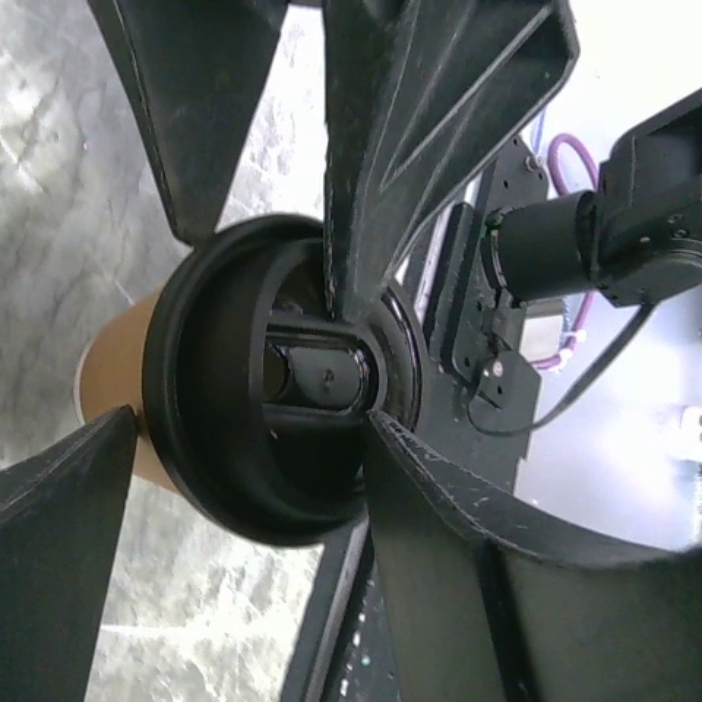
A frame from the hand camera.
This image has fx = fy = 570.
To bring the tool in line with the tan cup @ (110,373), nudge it left.
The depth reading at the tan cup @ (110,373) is 7 inches.
